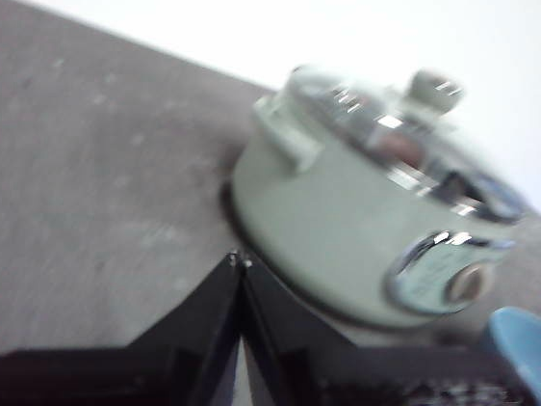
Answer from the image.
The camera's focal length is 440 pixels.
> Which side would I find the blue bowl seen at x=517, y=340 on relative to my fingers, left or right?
Relative to the gripper, the blue bowl seen at x=517, y=340 is on the right.
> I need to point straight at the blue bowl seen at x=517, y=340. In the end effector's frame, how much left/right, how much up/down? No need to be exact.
To line the gripper up with the blue bowl seen at x=517, y=340 in its own frame, it should move 0.25 meters right and 0.21 meters down.
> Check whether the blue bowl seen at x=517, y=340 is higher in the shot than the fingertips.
No.
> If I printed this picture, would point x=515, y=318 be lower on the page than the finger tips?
Yes.
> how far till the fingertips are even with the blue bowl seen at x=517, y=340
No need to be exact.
The forward distance from the fingertips along the gripper's pointing direction to the blue bowl seen at x=517, y=340 is 0.20 meters.
